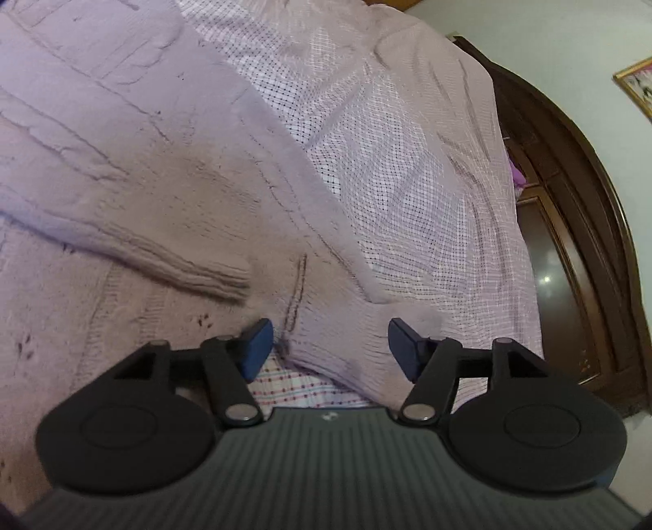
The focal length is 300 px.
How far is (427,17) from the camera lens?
213.3 cm

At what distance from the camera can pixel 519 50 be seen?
1528mm

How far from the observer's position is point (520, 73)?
1.515 m

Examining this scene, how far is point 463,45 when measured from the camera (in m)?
1.688

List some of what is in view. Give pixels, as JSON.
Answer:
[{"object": "lilac knitted sweater", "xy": [135, 171]}, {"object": "dark wooden headboard", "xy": [579, 228]}, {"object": "ribbed cuff", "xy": [204, 273]}]
